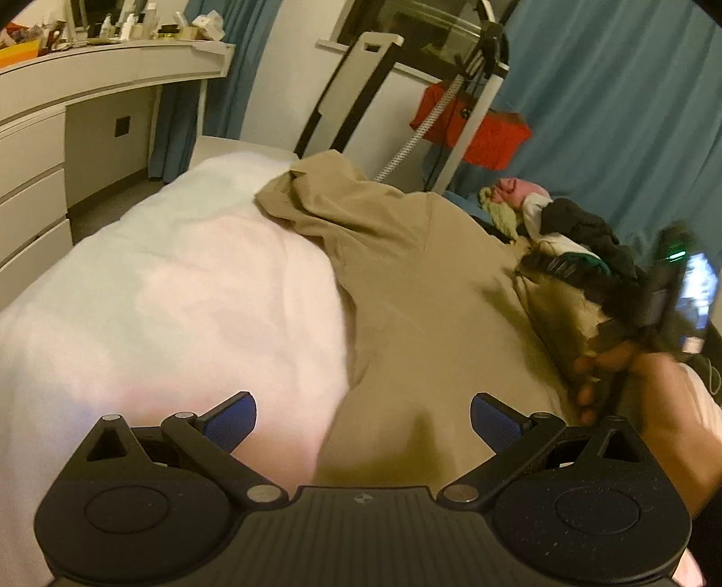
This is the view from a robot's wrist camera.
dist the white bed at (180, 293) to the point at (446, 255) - 24.8cm.
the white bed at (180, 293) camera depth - 19.0cm.
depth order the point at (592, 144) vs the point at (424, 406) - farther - The point at (592, 144).
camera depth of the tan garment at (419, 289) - 28.8cm.
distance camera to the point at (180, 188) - 27.4cm.
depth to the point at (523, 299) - 32.2cm.
